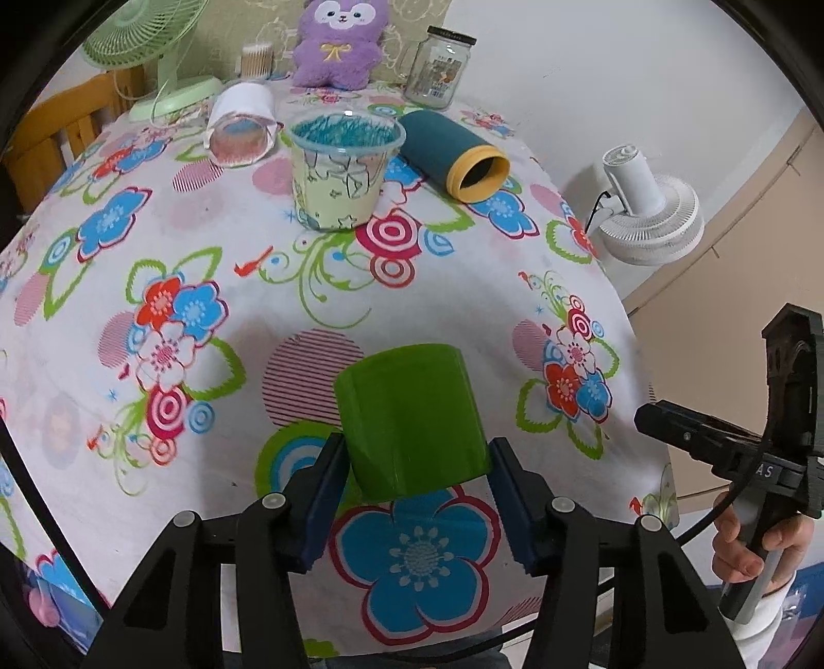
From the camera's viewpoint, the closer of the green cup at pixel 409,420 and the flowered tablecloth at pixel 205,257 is the green cup.
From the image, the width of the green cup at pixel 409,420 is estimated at 1.8 in.
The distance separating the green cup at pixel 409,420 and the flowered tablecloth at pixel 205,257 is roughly 7.1 in.
